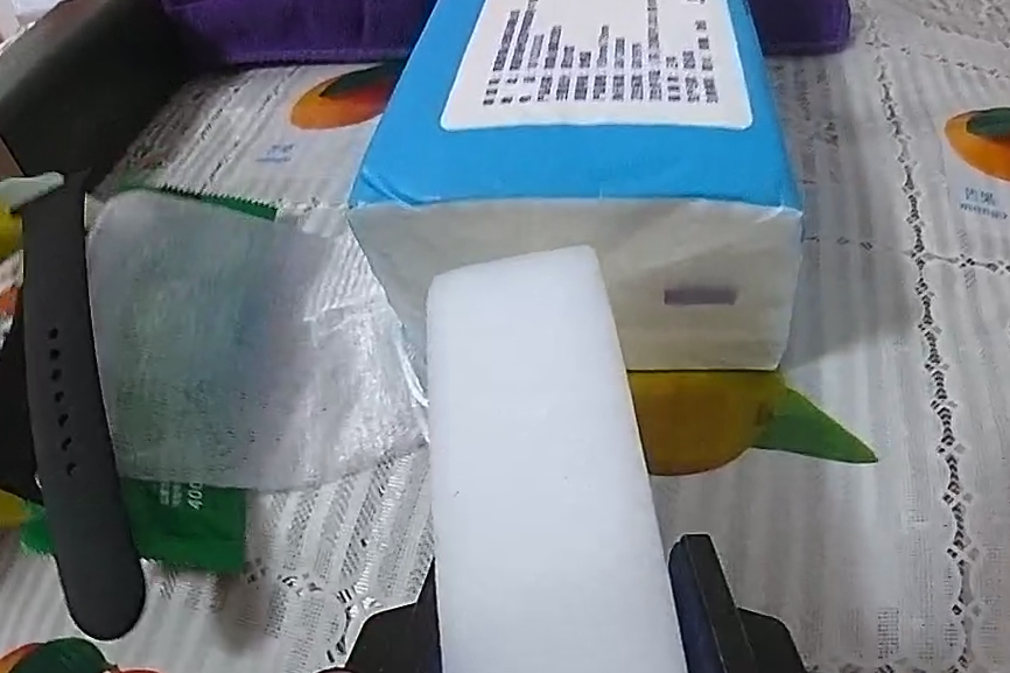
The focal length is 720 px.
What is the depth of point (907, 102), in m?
0.231
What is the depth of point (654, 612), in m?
0.086
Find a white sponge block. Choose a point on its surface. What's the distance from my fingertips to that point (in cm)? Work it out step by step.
Where the fingertips would meet: at (582, 568), depth ≈ 12.9 cm
White sponge block: at (558, 623), depth ≈ 8.5 cm
Forward = object depth − fingertip depth = 8.5 − 12.9 = -4.4 cm
Right of the fingertips ≈ -0.3 cm
Down from the fingertips ≈ -0.5 cm
Distance = √(forward² + right² + down²) = √((-4.4)² + (-0.3)² + (-0.5)²) = 4.4 cm
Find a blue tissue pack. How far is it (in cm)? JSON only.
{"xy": [583, 85], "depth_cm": 14.5}
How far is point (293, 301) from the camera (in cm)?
19.7
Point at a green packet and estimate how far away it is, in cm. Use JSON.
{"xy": [182, 523], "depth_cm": 14.5}
